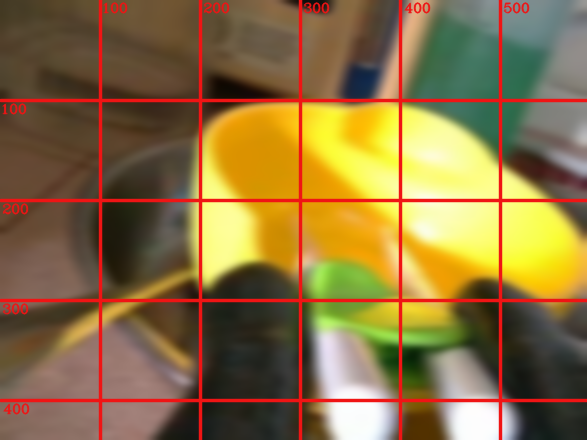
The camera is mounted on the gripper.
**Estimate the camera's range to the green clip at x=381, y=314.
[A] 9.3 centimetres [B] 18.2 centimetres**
[A]

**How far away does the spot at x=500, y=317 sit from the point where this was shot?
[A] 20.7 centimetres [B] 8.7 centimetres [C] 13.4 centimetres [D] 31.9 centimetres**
[B]

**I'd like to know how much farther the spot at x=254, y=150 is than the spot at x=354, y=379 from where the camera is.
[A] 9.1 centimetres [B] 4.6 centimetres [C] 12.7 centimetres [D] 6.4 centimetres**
[C]

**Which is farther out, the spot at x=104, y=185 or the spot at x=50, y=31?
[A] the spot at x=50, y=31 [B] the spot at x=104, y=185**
[A]

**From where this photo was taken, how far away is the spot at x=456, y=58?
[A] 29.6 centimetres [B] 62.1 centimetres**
[A]

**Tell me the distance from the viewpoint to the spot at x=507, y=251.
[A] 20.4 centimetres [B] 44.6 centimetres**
[A]

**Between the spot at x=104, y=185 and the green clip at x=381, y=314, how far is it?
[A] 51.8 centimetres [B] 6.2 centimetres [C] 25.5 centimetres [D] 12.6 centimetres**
[D]

